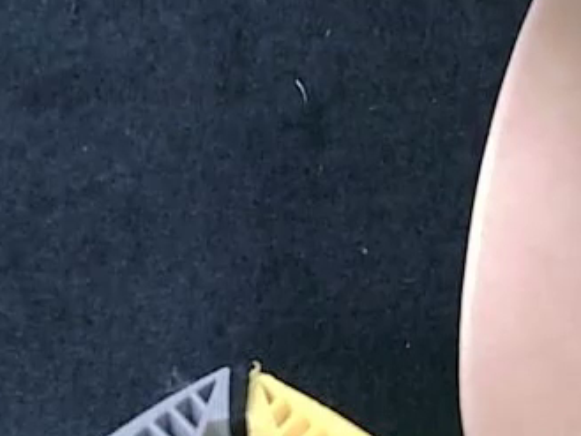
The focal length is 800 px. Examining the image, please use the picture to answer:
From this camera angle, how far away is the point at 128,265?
5.40 inches

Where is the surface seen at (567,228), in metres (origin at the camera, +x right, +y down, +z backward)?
(0.044, 0.002, -0.128)

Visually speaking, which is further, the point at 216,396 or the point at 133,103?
the point at 133,103

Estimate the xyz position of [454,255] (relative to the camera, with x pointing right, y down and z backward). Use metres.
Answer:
(0.028, 0.006, -0.137)

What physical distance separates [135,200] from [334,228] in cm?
3.5

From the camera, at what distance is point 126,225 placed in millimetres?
138

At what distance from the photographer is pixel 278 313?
13.5 cm

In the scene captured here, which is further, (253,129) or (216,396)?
(253,129)

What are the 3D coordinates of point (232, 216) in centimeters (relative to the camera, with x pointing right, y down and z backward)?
(-1.0, 0.0, -13.8)

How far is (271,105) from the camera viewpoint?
14.2 centimetres

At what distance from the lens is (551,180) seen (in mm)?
130

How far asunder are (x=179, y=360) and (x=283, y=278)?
0.023 metres

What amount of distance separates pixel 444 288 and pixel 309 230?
25mm

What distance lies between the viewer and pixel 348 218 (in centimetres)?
13.8

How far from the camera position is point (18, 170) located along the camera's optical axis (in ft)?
0.459

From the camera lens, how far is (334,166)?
0.458 feet

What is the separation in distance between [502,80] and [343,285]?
0.045 meters

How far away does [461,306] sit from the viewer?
135 mm

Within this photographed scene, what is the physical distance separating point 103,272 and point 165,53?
4.0cm

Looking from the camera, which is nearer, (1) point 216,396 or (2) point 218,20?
(1) point 216,396

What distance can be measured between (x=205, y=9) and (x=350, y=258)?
0.051 metres
